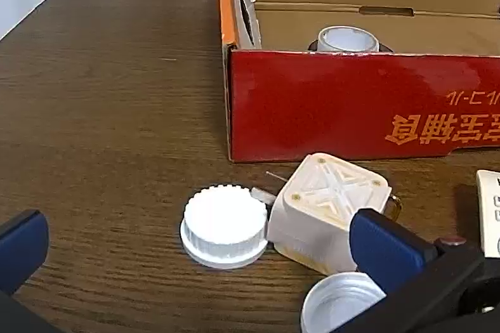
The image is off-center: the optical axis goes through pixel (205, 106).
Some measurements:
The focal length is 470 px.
**Question:** What is the 3D position of the white jar lid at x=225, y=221 relative to the camera, given as x, y, z in cm with axes x right, y down, z forward?
**Answer:** 1.1, 5.6, 20.6

